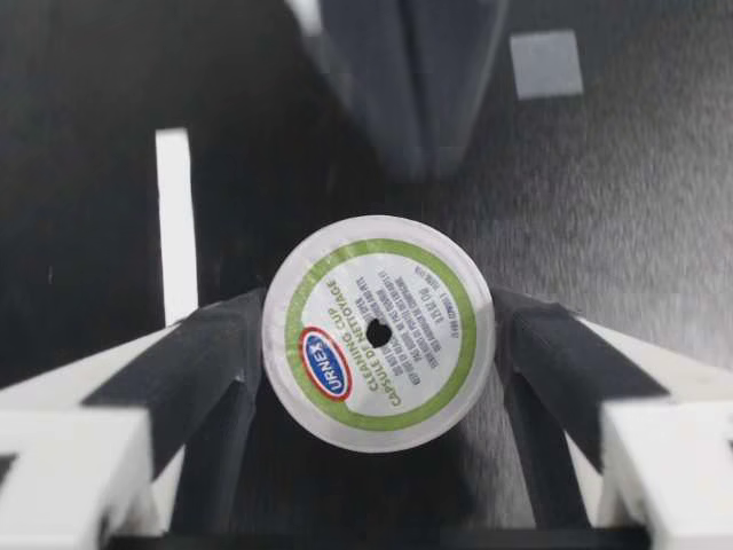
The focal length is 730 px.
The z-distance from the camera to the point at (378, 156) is 7.8 inches.
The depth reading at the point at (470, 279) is 4.9 inches.
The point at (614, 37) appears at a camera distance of 8.0 inches.
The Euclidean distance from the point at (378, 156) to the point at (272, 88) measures 1.4 inches.
